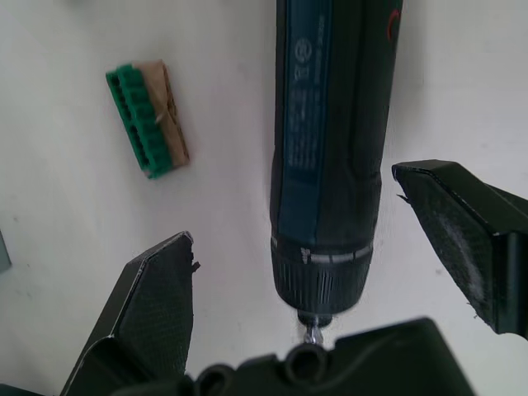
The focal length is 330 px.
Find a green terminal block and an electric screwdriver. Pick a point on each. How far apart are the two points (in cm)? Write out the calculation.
Green terminal block: pixel (125, 82), depth: about 15.1 cm
Electric screwdriver: pixel (336, 44), depth: about 9.5 cm
Offset across the image: about 8.6 cm
Depth offset = 15.1 - 9.5 = 5.6 cm
Total distance = sqrt(offset across the image^2 + depth offset^2) = sqrt(8.6^2 + 5.6^2) = 10.3 cm
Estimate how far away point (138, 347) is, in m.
0.068
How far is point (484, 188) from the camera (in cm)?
7.2
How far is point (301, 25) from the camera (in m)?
0.101
